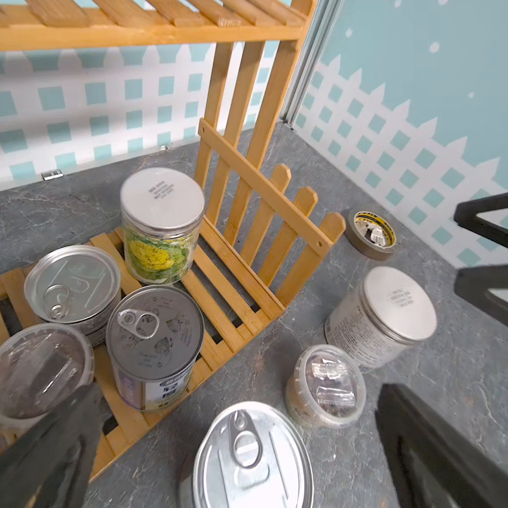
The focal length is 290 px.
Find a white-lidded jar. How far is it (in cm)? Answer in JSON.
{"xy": [163, 199], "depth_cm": 29.6}
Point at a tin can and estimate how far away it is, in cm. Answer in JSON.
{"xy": [381, 319], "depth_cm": 30.0}
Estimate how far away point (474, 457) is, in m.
0.063
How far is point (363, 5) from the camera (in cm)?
57.4
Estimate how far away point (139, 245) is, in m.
0.294
